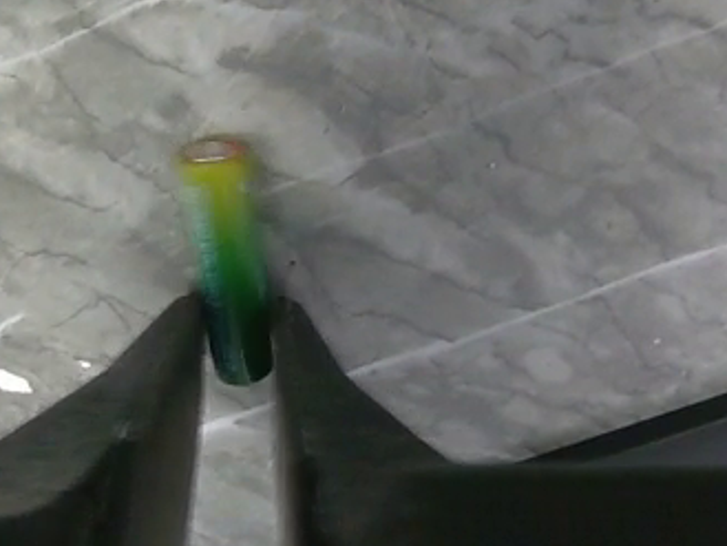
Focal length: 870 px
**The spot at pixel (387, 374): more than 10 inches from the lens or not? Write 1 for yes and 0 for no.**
0

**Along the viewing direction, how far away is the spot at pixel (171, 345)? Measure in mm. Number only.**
116

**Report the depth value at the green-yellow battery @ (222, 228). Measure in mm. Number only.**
134

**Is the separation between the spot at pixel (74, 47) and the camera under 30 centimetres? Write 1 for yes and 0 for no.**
1

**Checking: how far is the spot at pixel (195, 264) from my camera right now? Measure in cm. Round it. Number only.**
14

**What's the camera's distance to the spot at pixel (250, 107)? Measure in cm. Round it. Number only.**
13

